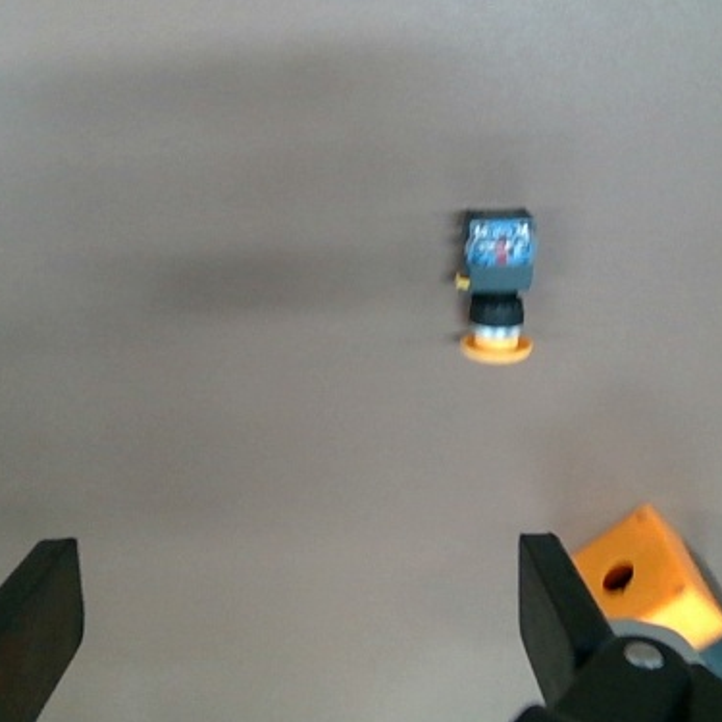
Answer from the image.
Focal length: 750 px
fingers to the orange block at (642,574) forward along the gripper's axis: 236 millimetres
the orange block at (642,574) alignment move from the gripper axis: right by 177 millimetres / down by 135 millimetres
